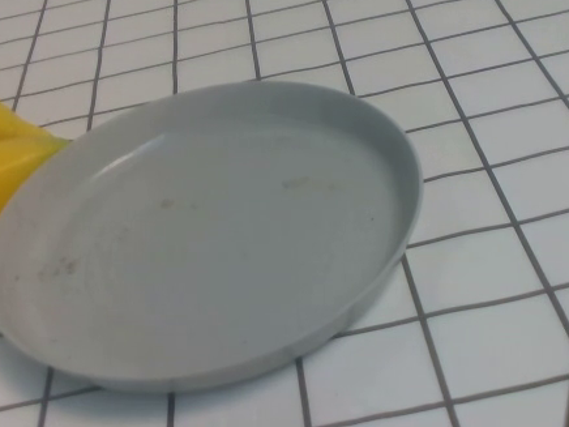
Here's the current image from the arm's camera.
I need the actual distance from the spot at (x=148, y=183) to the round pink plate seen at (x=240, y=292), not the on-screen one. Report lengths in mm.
I can't tell, because I don't see any round pink plate.
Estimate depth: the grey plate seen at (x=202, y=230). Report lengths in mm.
About 361 mm.
